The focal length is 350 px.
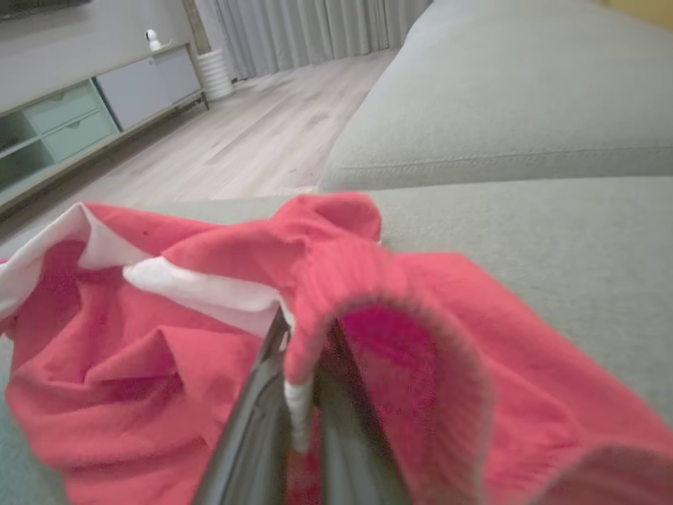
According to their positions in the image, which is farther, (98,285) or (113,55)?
(113,55)

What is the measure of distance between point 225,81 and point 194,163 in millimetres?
1683

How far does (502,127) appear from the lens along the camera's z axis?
42.9 cm

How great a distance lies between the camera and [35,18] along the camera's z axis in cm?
183.6

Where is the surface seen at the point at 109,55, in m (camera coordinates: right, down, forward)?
(-1.540, -1.347, 2.263)

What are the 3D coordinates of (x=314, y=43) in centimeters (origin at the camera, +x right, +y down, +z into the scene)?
(-21.5, -196.9, 338.4)

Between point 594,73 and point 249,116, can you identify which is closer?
point 594,73

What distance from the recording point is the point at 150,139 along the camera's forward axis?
246.1cm

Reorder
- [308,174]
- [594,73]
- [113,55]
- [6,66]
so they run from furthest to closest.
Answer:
[113,55] → [6,66] → [308,174] → [594,73]

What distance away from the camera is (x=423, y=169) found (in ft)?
1.443

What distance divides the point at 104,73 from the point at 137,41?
29.54 inches

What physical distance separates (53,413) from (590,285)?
0.252 meters

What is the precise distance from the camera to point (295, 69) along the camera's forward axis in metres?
3.440

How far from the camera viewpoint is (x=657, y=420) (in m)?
0.100

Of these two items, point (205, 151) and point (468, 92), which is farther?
point (205, 151)

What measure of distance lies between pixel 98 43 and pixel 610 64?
2826mm

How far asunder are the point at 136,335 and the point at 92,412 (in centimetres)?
3.6

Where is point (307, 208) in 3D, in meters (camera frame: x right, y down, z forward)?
(-0.016, -0.023, 0.188)

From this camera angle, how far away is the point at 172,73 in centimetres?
244.1

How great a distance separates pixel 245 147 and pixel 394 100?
137.4cm

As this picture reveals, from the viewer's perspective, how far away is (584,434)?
102 mm

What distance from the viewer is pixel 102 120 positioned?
6.393 feet

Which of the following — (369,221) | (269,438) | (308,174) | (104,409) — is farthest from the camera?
(308,174)
